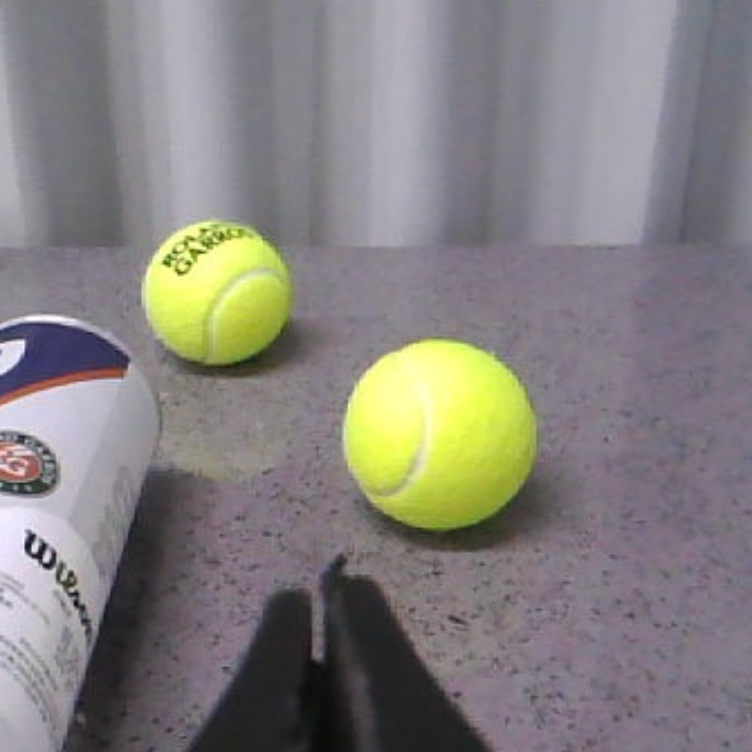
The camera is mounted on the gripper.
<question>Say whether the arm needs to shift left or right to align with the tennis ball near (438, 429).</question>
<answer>right</answer>
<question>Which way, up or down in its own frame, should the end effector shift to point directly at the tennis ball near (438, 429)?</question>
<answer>down</answer>
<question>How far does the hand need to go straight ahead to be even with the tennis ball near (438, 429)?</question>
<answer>218 millimeters</answer>
